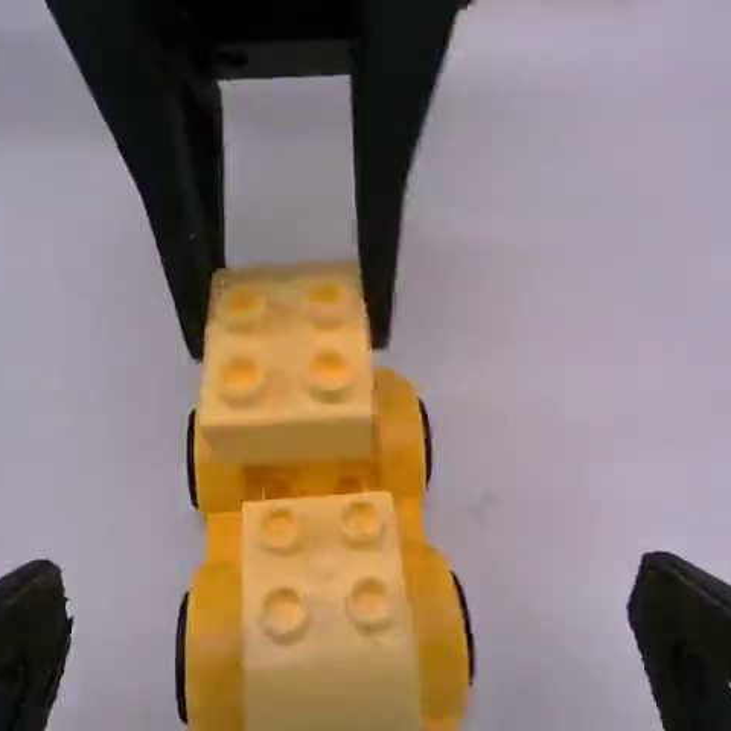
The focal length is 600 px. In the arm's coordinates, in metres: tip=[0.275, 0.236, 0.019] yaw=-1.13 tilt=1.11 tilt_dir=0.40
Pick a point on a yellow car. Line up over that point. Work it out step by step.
Yellow car: at (213, 638)
Going straight down, the gripper lands at: (344, 628)
Error right in the picture ≈ -0.025 m
Error up in the picture ≈ -0.001 m
Picture right, in the arm's axes = (cos(yaw), sin(yaw)) = (cos(-1.13), sin(-1.13)) = (0.427, -0.904)
Picture up, in the arm's axes = (-sin(yaw), cos(yaw)) = (0.904, 0.427)
Move = error right * picture right + error up * picture up = -0.025 * (0.427, -0.904) + (-0.001) * (0.904, 0.427) = (-0.012, 0.022) m
New position = tip + move = (0.275, 0.236) + (-0.012, 0.022) = (0.263, 0.258) m
Distance to move = sqrt((-0.012)^2 + 0.022^2) = 0.025 m
Lined up already (within 0.02 m)? 0.025 >= 0.02, so no
